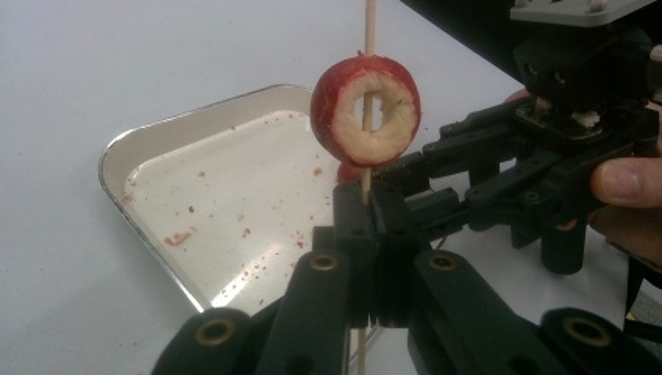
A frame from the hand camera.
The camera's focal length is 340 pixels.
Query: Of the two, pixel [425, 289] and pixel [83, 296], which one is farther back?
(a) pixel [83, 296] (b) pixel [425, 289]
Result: (a) pixel [83, 296]
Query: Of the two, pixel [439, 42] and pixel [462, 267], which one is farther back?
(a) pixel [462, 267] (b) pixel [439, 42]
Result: (b) pixel [439, 42]
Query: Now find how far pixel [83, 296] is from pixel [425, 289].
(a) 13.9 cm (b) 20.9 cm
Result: (a) 13.9 cm
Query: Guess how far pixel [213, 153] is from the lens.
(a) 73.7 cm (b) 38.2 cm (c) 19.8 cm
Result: (c) 19.8 cm
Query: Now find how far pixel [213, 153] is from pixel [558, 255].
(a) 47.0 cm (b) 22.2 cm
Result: (b) 22.2 cm
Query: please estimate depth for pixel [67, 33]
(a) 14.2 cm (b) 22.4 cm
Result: (b) 22.4 cm
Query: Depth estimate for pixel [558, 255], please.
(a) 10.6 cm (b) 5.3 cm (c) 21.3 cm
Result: (c) 21.3 cm
